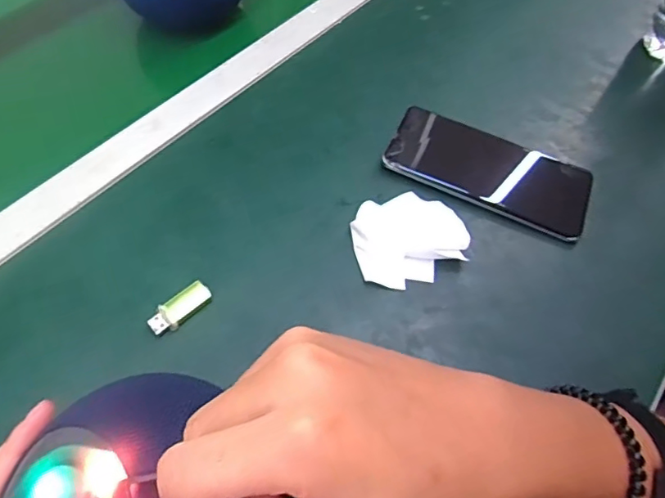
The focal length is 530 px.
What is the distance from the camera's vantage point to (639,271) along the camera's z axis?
414 millimetres

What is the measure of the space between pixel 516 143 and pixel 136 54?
16.46 inches

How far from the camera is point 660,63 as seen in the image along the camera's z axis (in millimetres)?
540

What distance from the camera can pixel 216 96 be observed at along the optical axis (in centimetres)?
46.4

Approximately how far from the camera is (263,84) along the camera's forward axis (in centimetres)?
47.9

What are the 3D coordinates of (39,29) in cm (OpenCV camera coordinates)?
(-31.5, -23.5, 52.5)

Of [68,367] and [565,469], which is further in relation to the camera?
[68,367]

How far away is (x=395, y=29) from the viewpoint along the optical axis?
532mm

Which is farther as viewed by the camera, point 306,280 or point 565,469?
point 306,280

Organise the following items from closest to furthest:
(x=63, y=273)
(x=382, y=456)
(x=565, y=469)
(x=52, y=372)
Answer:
(x=382, y=456) → (x=565, y=469) → (x=52, y=372) → (x=63, y=273)

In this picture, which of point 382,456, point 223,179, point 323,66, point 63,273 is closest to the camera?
point 382,456

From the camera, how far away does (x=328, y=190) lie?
430 millimetres

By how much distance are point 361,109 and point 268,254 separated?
0.552 ft

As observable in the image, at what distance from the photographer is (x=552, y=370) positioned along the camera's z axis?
365 millimetres

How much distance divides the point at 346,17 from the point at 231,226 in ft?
0.93

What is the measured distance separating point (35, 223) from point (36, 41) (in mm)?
256

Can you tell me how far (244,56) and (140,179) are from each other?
0.17 metres

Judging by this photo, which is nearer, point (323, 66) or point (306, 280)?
point (306, 280)

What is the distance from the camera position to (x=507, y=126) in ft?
1.54

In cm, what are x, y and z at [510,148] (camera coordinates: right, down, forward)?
(15.3, -8.9, 45.7)

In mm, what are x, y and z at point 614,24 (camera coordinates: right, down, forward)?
(302, -243, 554)

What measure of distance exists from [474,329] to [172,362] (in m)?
0.20

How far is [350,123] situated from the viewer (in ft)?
1.52
